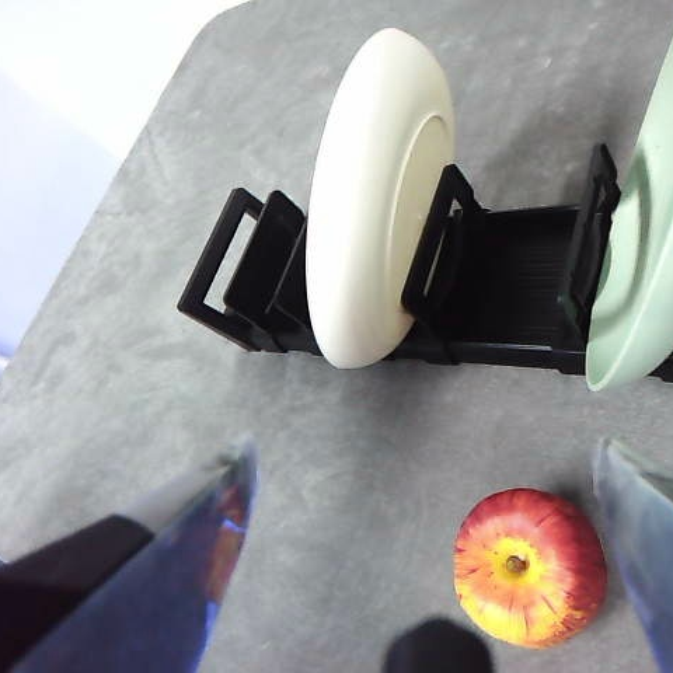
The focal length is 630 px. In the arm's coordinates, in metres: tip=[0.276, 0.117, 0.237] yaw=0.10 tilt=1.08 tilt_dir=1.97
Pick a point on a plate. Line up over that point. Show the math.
Plate: pixel (387, 140)
Going straight down, the gripper lands at: (660, 642)
Gap right in the picture ~ -0.050 m
Gap up in the picture ~ 0.198 m
Picture right, in the arm's axes = (cos(yaw), sin(yaw)) = (cos(0.10), sin(0.10)) = (0.995, 0.100)
Picture up, in the arm's axes = (-sin(yaw), cos(yaw)) = (-0.100, 0.995)
Move = gap right * picture right + gap up * picture up = -0.050 * (0.995, 0.100) + 0.198 * (-0.100, 0.995) = (-0.070, 0.192) m
Target = tip + move = (0.276, 0.117) + (-0.070, 0.192) = (0.206, 0.309) m
Length of the move = sqrt((-0.070)**2 + 0.192**2) = 0.204 m
Lined up before the move (within 0.02 m)? 0.204 >= 0.02, so no
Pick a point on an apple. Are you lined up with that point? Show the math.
Apple: pixel (532, 575)
Going straight down, the gripper lands at: (660, 642)
Gap right in the picture ~ -0.039 m
Gap up in the picture ~ 0.022 m
Picture right, in the arm's axes = (cos(yaw), sin(yaw)) = (cos(0.10), sin(0.10)) = (0.995, 0.100)
Picture up, in the arm's axes = (-sin(yaw), cos(yaw)) = (-0.100, 0.995)
Move = gap right * picture right + gap up * picture up = -0.039 * (0.995, 0.100) + 0.022 * (-0.100, 0.995) = (-0.041, 0.018) m
Target = tip + move = (0.276, 0.117) + (-0.041, 0.018) = (0.235, 0.135) m
Length of the move = sqrt((-0.041)**2 + 0.018**2) = 0.045 m
Lined up (within 0.02 m)? 0.045 >= 0.02, so no
